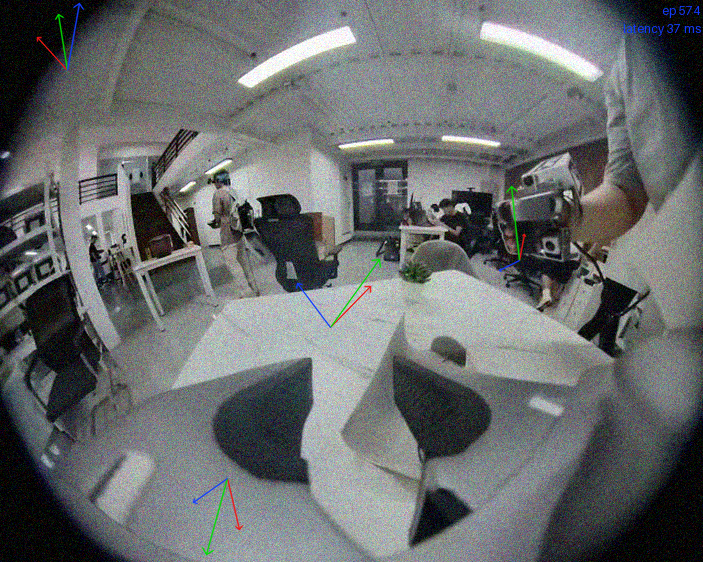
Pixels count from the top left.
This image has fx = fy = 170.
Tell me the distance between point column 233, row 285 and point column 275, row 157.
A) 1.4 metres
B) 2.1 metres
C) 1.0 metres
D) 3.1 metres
D
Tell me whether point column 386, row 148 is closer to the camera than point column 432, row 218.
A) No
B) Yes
A
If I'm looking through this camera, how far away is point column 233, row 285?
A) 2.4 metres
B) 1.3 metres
A
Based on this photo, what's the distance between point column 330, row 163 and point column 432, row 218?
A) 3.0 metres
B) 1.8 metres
A
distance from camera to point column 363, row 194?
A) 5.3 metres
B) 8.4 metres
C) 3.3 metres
A
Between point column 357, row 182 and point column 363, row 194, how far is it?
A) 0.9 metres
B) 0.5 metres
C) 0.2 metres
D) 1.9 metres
B
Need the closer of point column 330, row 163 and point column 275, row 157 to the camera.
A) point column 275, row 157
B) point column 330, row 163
A
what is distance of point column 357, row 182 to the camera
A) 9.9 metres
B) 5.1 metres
B
